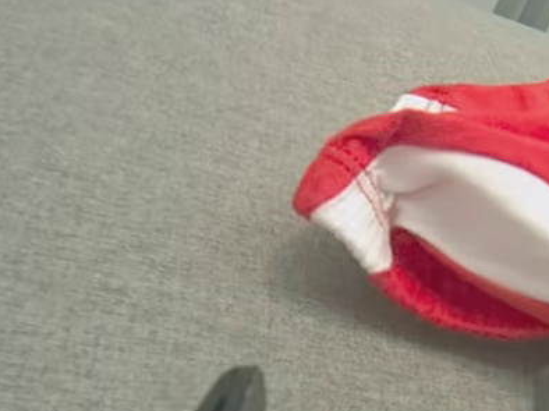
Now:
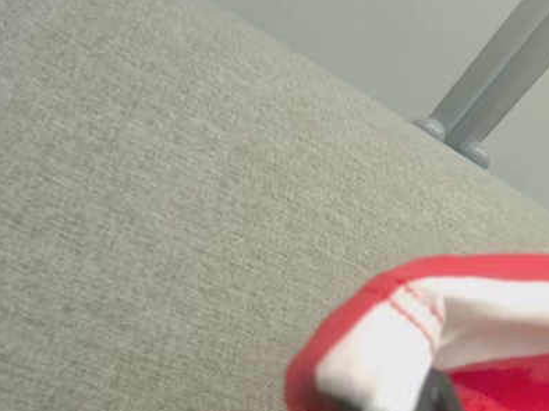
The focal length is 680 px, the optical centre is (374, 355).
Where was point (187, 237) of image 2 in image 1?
[289, 73]
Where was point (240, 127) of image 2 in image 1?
[313, 6]
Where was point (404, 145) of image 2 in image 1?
[453, 8]
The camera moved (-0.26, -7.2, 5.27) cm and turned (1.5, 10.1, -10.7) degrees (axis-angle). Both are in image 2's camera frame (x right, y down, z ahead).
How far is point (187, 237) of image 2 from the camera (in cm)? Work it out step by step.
Match in image 1: (289, 73)
Lens distortion: small
Without the rotation = (289, 73) rotated by (-1.5, -10.1, 10.7) degrees = (220, 63)
Shift in y = 63 − 237 = -174 px
Pixels from centre = 63 − 355 = -292 px
Depth = (focal length × move down − pixels from centre × move ahead) / shift = (680 × (-7.2) − (-292) × 5.27) / (-174) = (-4896 − (-1538.84)) / (-174) = -3357.16 / (-174) = 19.3 cm
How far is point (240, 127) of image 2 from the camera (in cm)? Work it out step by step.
Match in image 1: (313, 6)
Lens distortion: small
Without the rotation = (313, 6) rotated by (-1.5, -10.1, 10.7) degrees = (257, 4)
Shift in y = 4 − 127 = -123 px
Pixels from centre = 4 − 355 = -351 px
Depth = (focal length × move down − pixels from centre × move ahead) / shift = (680 × (-7.2) − (-351) × 5.27) / (-123) = (-4896 − (-1849.77)) / (-123) = -3046.23 / (-123) = 24.8 cm
